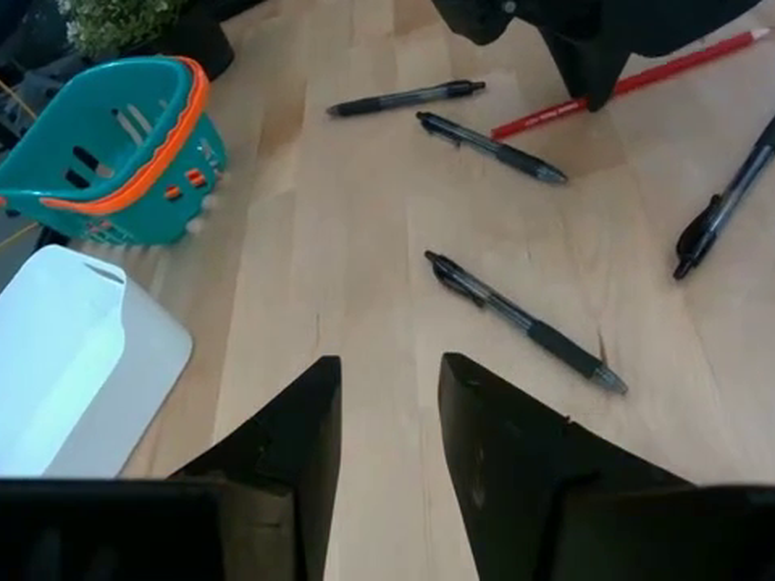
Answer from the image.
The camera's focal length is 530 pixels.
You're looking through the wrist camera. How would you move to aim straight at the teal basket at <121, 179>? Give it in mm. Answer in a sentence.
The alignment correction needed for the teal basket in the gripper's own frame is 173 mm to the left and 4 mm up.
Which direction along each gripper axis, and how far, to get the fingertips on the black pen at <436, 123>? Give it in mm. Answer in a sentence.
Expressed in the hand's own frame, the displacement to the black pen at <436, 123> is 65 mm to the right, 44 mm up and 321 mm forward.
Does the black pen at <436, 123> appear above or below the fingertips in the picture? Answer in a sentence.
In the picture, the black pen at <436, 123> is above the fingertips.
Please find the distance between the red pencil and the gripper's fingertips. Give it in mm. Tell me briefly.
Distance from the fingertips to the red pencil: 363 mm.
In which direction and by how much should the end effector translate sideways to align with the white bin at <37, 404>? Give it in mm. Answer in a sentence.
The off-center distance of the white bin from the gripper centerline is 262 mm to the left.
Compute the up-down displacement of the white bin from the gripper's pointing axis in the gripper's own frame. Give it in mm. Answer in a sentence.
For the arm to point straight at the white bin, its up/down shift in the gripper's own frame is 179 mm down.
